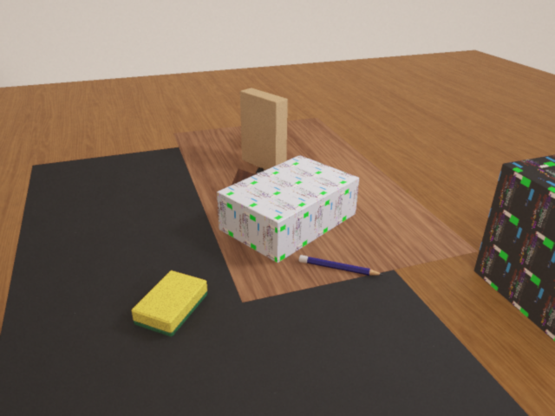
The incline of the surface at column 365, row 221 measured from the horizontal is 0 deg.
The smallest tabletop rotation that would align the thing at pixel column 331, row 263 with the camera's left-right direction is 18 deg.
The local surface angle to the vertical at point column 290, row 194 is 90 deg.
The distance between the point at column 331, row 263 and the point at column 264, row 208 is 14 centimeters.
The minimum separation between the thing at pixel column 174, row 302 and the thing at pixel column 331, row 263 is 15 centimeters.
